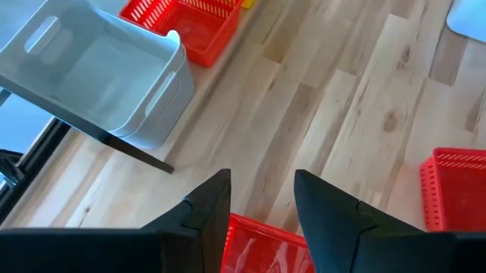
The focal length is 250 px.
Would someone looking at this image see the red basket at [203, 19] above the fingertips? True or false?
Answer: true
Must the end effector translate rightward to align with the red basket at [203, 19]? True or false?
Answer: false
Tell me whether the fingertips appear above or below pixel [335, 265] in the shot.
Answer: above
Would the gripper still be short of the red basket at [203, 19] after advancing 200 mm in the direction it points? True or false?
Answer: true
